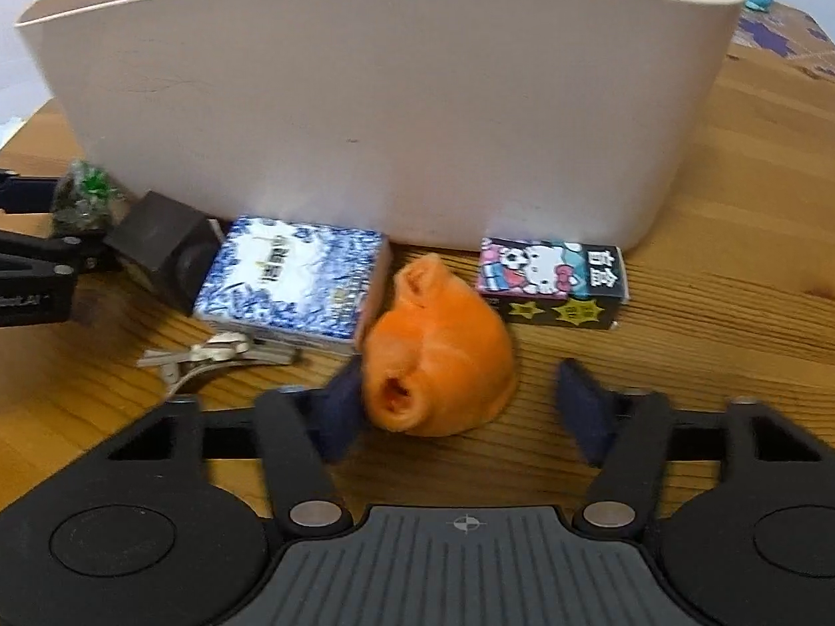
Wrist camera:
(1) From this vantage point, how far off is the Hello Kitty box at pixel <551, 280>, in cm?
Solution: About 16.3 centimeters.
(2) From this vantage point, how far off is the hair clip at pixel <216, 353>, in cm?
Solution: About 15.0 centimeters.
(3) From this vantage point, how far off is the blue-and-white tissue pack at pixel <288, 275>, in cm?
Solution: About 16.4 centimeters.
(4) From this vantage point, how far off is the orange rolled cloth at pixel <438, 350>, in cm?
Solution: About 13.5 centimeters.
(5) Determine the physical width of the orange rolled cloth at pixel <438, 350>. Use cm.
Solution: About 4.3 centimeters.
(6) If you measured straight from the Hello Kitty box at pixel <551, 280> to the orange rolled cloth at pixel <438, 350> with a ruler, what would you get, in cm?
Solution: About 4.9 centimeters.
